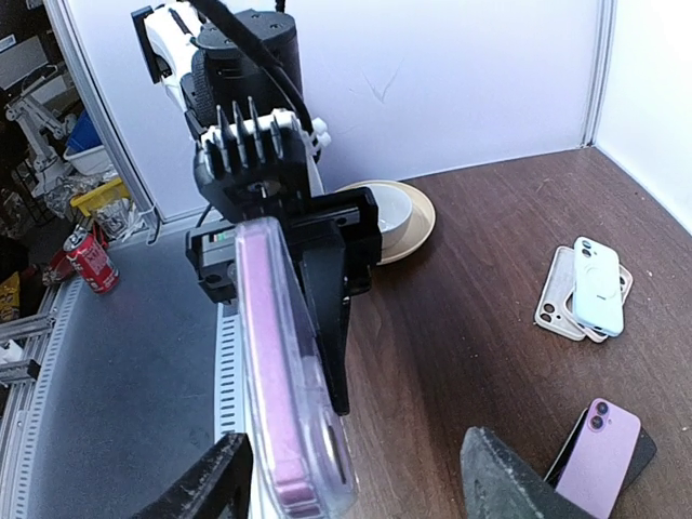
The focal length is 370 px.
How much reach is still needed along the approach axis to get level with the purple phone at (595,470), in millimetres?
96
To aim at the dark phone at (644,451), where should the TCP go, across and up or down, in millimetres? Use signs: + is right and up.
(315, -212)
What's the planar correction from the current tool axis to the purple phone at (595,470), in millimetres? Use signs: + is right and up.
(240, -213)
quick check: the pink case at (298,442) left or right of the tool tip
left
